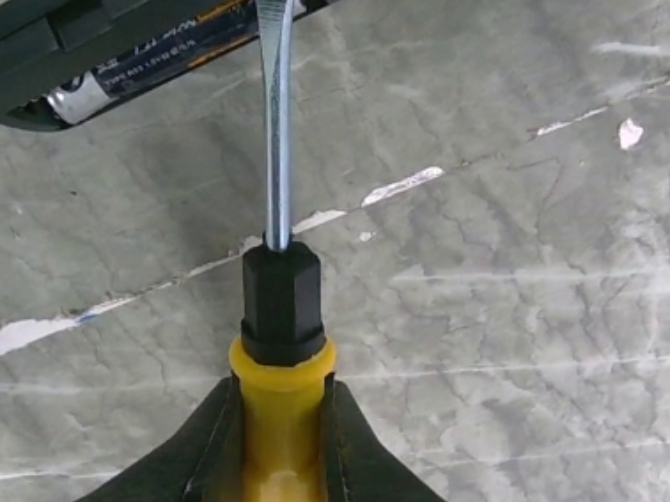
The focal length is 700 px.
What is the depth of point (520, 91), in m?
0.14
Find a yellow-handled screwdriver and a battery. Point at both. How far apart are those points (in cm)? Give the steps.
Yellow-handled screwdriver: at (284, 352), depth: about 12.2 cm
Battery: at (220, 29), depth: about 9.4 cm
Gap in the image plane: about 4.6 cm
Depth gap = 12.2 - 9.4 = 2.8 cm
Distance = sqrt(gap in the image plane^2 + depth gap^2) = sqrt(4.6^2 + 2.8^2) = 5.4 cm
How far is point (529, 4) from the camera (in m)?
0.13
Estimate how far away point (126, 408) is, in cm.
16.9
